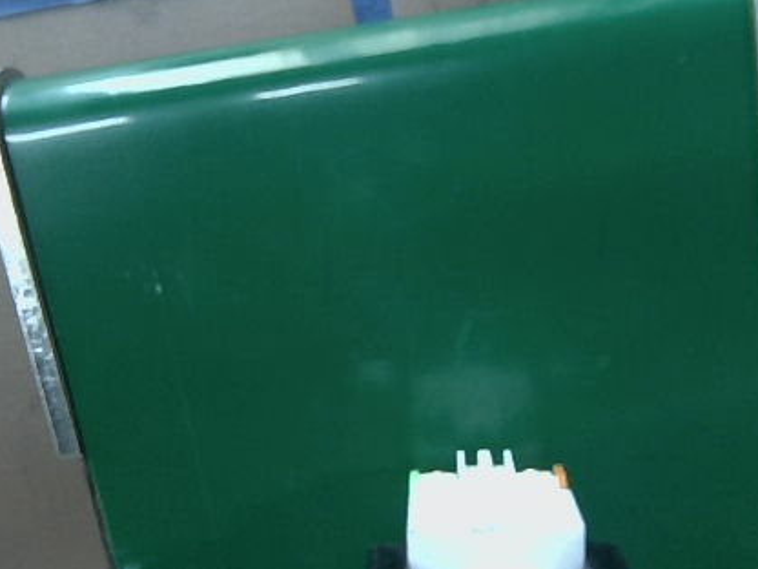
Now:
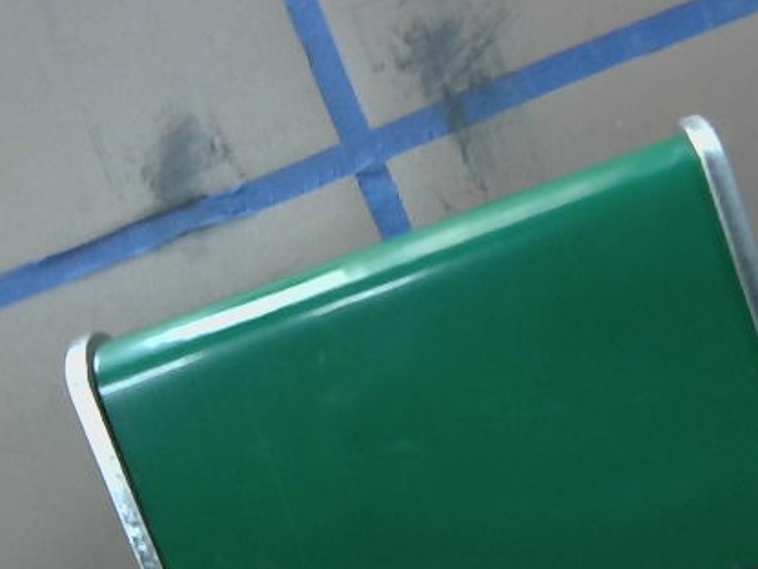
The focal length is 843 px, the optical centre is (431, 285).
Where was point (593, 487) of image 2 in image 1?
[550, 345]
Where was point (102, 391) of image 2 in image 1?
[9, 137]
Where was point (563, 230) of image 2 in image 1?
[580, 48]
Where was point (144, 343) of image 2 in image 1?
[63, 90]
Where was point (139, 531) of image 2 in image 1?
[30, 302]
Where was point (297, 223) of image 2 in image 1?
[267, 4]
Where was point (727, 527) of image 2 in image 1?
[683, 412]
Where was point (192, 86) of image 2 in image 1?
out of view
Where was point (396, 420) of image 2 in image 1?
[347, 232]
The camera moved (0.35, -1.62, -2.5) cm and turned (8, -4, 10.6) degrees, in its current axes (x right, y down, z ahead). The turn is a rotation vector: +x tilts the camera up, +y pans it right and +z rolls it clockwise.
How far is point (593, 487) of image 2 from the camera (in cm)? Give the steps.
Same point in image 1: (550, 345)
Lens distortion: small
Corrected for the turn = (550, 345) rotated by (-8, 4, -10.6) degrees = (634, 437)
Parallax in y = 437 - 487 = -50 px
Pixels from centre = 437 - 285 = 152 px
Depth = (focal length * move down - pixels from centre * move ahead) / parallax = (843 * (-1.62) - 152 * (-2.5)) / (-50) = (-1365.66 - (-380)) / (-50) = -985.66 / (-50) = 19.7 cm
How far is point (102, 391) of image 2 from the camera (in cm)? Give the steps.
Same point in image 1: (9, 137)
Lens distortion: small
Corrected for the turn = (9, 137) rotated by (-8, 4, -10.6) degrees = (75, 330)
Parallax in y = 330 - 391 = -61 px
Pixels from centre = 330 - 285 = 45 px
Depth = (focal length * move down - pixels from centre * move ahead) / parallax = (843 * (-1.62) - 45 * (-2.5)) / (-61) = (-1365.66 - (-112.5)) / (-61) = -1253.16 / (-61) = 20.5 cm
